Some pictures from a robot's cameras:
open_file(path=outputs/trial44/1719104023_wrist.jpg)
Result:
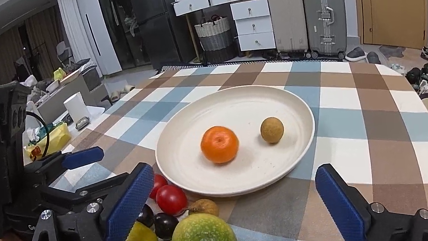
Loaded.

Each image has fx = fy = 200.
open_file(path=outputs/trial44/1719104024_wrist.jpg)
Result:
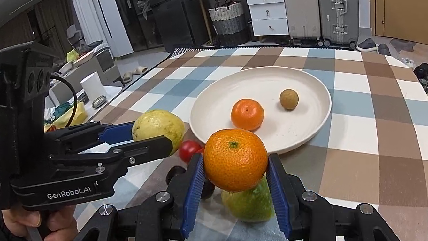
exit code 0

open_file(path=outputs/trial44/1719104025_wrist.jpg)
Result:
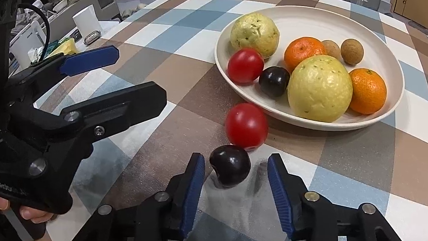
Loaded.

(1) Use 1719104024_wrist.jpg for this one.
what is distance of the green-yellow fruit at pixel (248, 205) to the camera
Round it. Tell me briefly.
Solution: 0.14 m.
